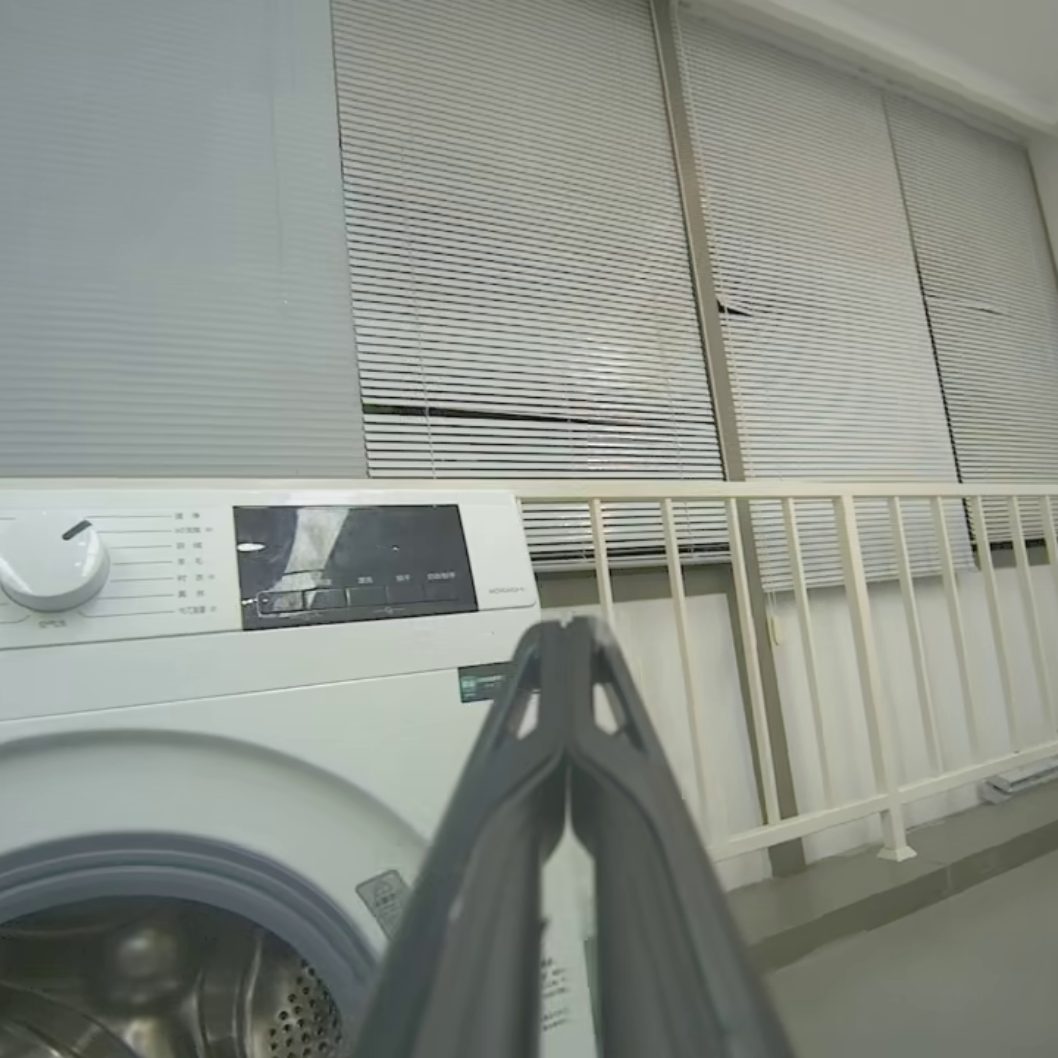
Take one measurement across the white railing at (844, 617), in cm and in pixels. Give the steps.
Real size ≈ 78.7 cm
Edges: (844, 484), (844, 823)
Size in pixels = 823 − 484 = 339 px
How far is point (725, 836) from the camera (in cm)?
155.1
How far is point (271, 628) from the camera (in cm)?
44.5
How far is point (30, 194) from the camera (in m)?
1.161
